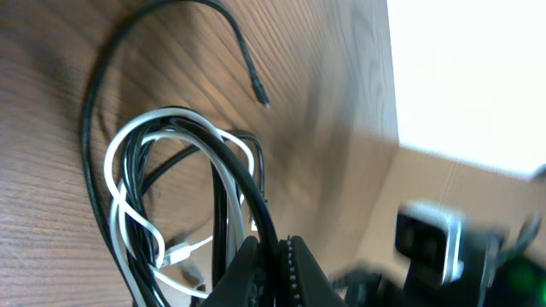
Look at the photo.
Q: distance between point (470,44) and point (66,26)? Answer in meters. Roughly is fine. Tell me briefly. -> Approximately 0.55 m.
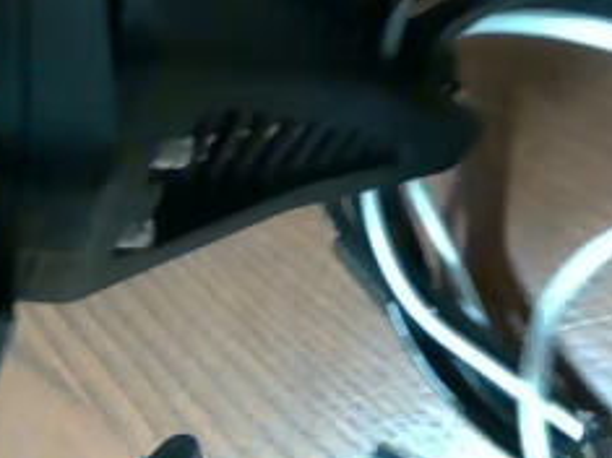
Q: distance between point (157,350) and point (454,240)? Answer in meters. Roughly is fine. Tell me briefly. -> Approximately 0.10 m.
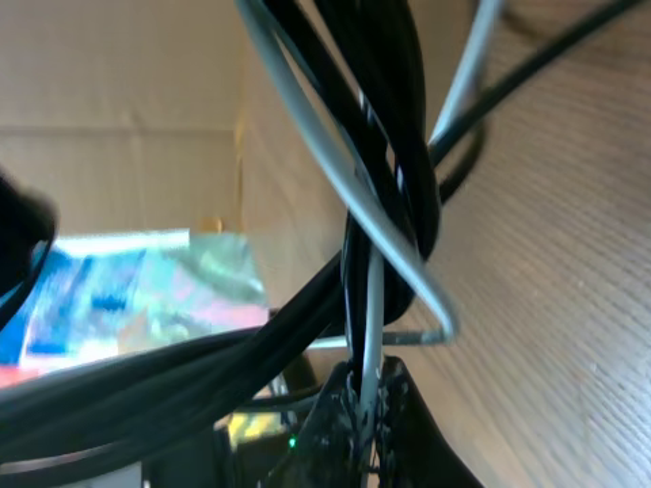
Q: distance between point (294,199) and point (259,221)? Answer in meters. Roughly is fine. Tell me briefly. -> Approximately 0.24 m.
